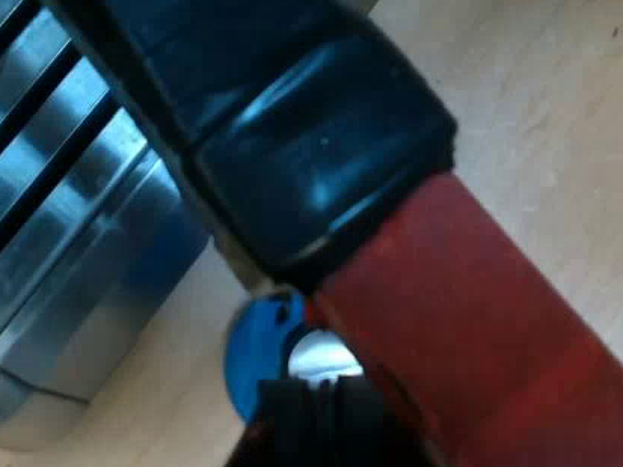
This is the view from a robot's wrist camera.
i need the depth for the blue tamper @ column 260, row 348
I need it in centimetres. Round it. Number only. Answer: 26
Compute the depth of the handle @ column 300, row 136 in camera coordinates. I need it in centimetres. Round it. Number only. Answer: 9
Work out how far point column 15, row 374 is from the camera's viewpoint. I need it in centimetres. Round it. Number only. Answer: 22
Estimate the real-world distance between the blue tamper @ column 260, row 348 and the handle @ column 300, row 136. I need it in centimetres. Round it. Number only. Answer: 17
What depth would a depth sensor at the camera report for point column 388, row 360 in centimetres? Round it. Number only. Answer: 10
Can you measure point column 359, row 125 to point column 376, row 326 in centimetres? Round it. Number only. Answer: 2
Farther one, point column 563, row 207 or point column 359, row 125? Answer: point column 563, row 207
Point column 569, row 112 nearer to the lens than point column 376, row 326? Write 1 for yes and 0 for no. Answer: 0
